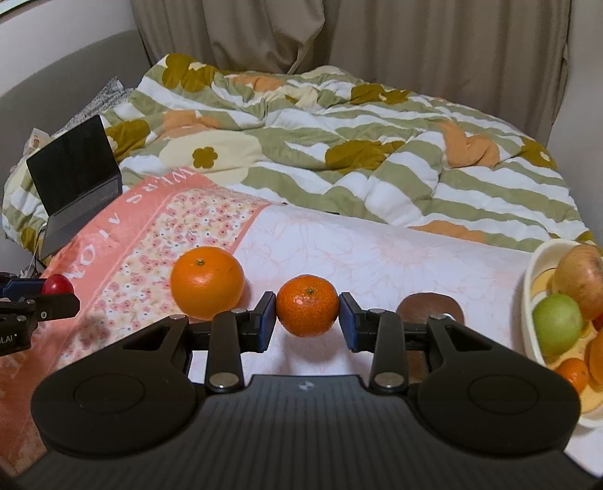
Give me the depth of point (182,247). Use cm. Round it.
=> 26 cm, roughly.
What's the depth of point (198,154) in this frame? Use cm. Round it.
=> I'd estimate 65 cm.
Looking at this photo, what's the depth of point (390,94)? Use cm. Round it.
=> About 101 cm.
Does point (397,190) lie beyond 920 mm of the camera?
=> No.
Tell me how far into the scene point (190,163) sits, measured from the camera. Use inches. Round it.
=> It's about 26 in away.
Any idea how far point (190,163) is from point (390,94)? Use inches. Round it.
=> About 33 in, straight-line.
